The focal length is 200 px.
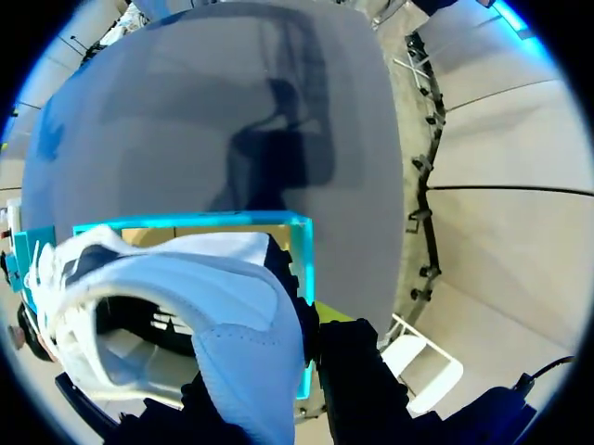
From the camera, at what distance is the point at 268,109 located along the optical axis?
310 millimetres

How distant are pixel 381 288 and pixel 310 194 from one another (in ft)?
0.834

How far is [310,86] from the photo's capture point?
1.031 feet

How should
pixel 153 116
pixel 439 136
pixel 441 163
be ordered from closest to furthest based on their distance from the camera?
1. pixel 153 116
2. pixel 441 163
3. pixel 439 136

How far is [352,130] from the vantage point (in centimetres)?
33.5

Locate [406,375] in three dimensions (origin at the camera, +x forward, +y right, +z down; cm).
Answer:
(98.9, 84.8, 112.7)

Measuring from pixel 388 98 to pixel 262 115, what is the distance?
0.286m

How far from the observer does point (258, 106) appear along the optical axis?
30.7cm

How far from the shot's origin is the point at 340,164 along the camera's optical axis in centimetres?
34.0

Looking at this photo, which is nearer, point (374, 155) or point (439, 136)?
point (374, 155)

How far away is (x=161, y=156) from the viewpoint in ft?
0.957

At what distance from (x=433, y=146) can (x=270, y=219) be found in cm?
163.7

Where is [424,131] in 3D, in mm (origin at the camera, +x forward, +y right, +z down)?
(1160, 1013, -754)

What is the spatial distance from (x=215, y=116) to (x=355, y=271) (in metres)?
0.398

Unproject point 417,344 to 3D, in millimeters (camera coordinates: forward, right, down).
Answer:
(914, 782, 756)

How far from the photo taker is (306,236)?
0.200 meters

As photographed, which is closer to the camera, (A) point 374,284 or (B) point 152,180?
(B) point 152,180

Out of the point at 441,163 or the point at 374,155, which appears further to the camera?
the point at 441,163

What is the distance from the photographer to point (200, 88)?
0.933 feet

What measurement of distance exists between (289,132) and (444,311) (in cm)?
154.7

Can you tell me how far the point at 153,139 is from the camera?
11.17 inches

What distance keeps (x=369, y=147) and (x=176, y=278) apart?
0.382 metres

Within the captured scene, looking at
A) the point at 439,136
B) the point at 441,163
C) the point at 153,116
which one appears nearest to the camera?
the point at 153,116
